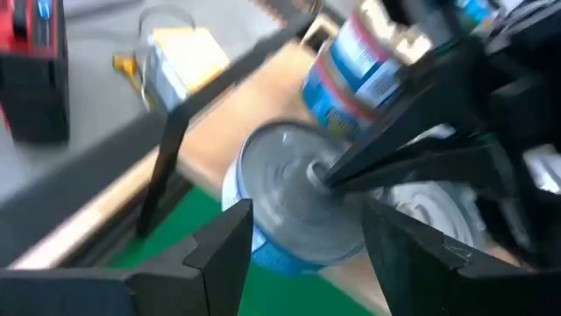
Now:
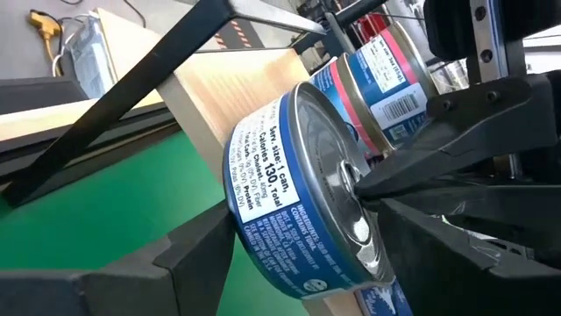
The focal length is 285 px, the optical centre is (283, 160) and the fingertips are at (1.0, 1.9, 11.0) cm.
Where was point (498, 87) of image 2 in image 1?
[421, 67]
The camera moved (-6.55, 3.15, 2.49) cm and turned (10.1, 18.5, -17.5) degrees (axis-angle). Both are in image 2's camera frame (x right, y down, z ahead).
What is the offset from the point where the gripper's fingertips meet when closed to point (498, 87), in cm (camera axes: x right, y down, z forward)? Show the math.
Same point in image 1: (421, 67)
Lens distortion: small
Corrected for the turn = (421, 67) rotated by (-10.1, -18.5, 17.5) degrees = (330, 153)
Disparity in x = 330 - 498 = -168 px
Pixels from centre = 330 - 283 = 47 px
Depth = (focal length * move right - pixels from centre * move ahead) / disparity = (285 * (-6.55) - 47 * 2.49) / (-168) = (-1866.75 - 117.03) / (-168) = -1983.78 / (-168) = 11.8 cm
Right of the camera = (x - centre x) * depth / focal length = (498 - 283) * 11.8 / 285 = 8.9 cm
Down from the camera = (y - centre y) * depth / focal length = (87 - 160) * 11.8 / 285 = -3.0 cm
Offset = (right, down, depth) - fingertips = (8.9, -3.0, 11.8) - (1.0, 1.9, 11.0) = (7.9, -4.9, 0.8) cm
Between the fingers? no
